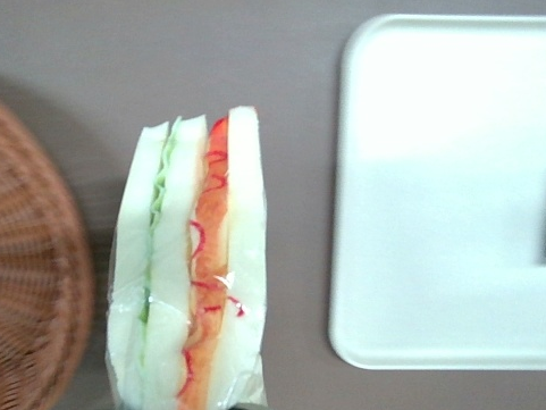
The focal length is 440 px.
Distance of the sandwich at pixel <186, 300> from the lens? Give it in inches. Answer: The sandwich at pixel <186, 300> sits about 4.9 inches away.
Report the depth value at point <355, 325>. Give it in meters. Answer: About 0.354 meters from the camera.
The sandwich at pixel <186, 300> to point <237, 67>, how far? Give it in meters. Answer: Close to 0.234 meters.
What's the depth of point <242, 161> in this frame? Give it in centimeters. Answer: Depth: 15.4 centimeters.
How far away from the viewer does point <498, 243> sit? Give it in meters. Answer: Depth: 0.354 meters.
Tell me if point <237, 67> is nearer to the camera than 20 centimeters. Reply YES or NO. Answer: NO
